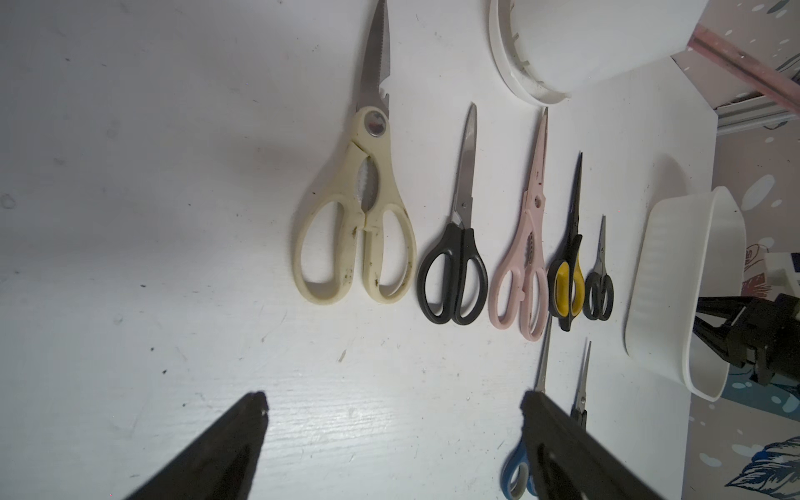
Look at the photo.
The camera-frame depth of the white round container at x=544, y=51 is 214 mm.
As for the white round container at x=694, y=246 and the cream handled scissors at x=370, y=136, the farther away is the white round container.
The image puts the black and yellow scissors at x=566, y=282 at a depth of 290 mm.
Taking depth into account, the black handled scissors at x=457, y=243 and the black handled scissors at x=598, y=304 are 228 mm apart.
